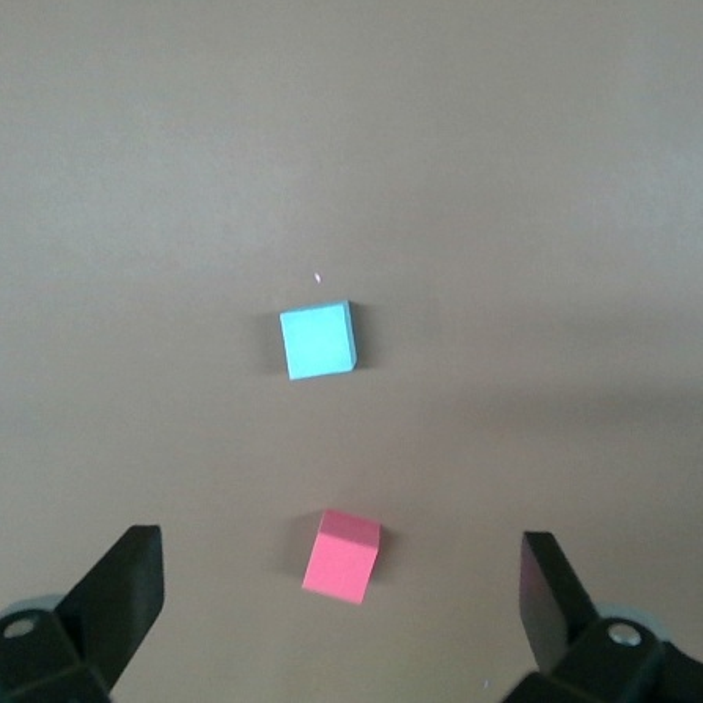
open gripper how much for the pink block at pixel (346,546)? Measure in centimetres. No need to be exact. -> 6
what depth is the pink block at pixel (346,546) at
Measure in centimetres. No need to be exact. -> 59
